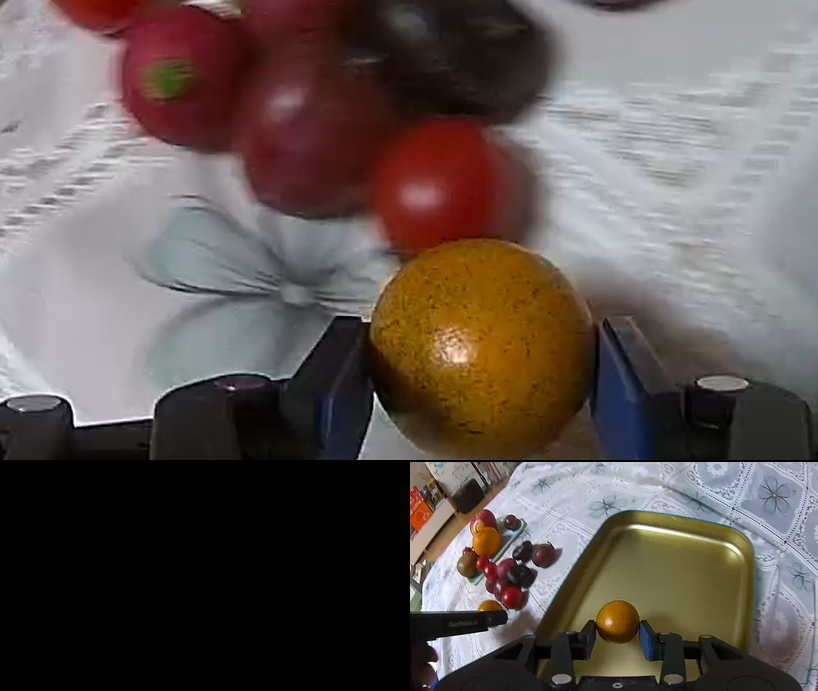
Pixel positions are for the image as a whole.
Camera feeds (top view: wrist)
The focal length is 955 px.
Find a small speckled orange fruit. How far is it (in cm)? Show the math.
Pixel: (483, 350)
Edge pixels: (480, 239), (480, 459)
Apparent size = 459 - 239 = 220 px
Physical size ≈ 3.5 cm
Depth = focal length × physical size / apparent size = 955 × 3.5 / 220 = 15.2 cm
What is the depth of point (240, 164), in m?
0.218
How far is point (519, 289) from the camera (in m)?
0.145
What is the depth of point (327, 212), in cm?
21.7
